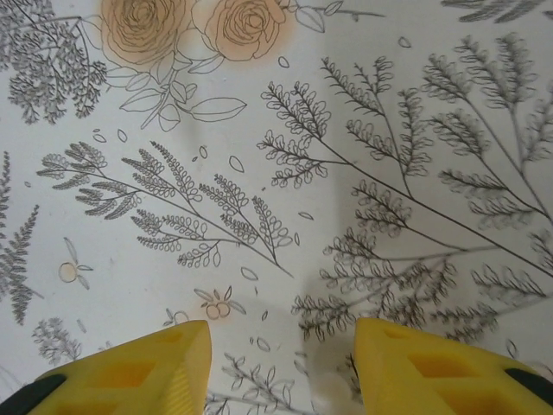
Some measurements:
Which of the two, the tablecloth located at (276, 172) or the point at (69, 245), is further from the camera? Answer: The point at (69, 245)
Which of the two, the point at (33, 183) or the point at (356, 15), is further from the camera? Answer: The point at (33, 183)
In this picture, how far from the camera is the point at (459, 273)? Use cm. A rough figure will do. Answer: Approx. 10 cm
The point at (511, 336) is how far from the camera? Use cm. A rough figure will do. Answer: Approx. 9 cm
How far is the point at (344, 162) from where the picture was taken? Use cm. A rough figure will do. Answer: Approx. 11 cm
